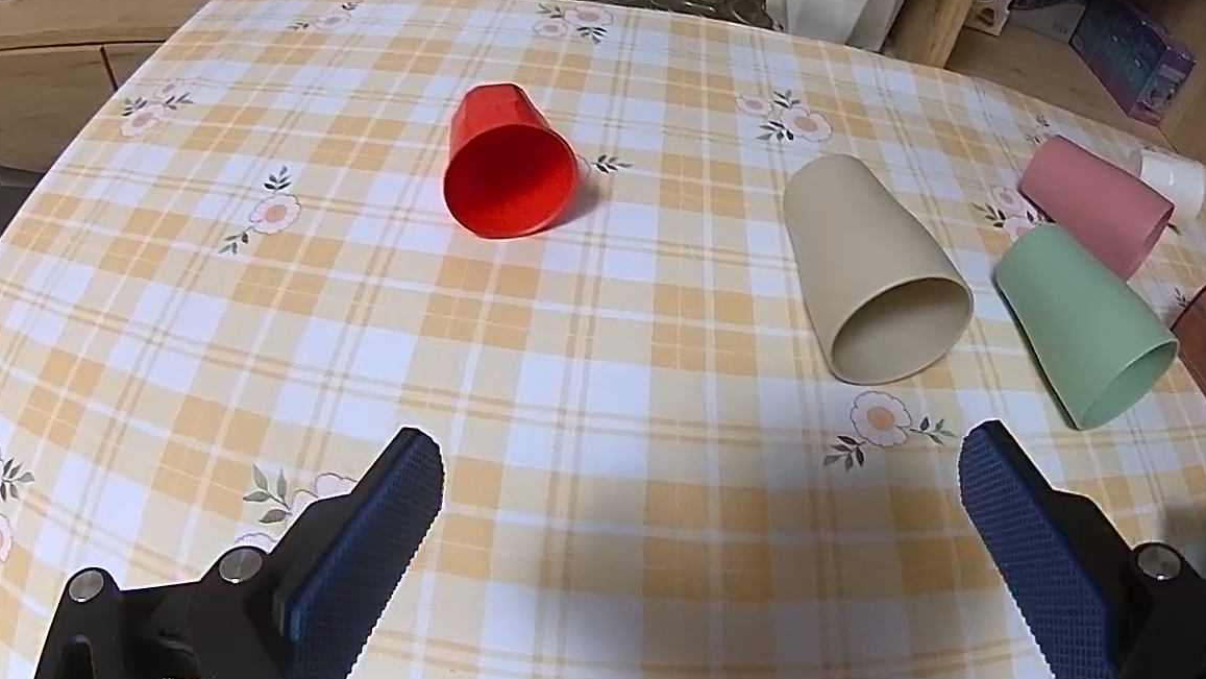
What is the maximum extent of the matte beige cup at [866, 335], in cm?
Approximately 12 cm

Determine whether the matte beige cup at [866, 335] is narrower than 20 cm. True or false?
True

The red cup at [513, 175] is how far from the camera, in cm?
Approximately 33 cm

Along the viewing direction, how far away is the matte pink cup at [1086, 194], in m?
Approximately 0.38 m

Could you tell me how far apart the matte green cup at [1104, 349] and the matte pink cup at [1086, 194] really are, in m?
Approximately 0.16 m

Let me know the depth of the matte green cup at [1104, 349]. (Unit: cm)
Approximately 27 cm

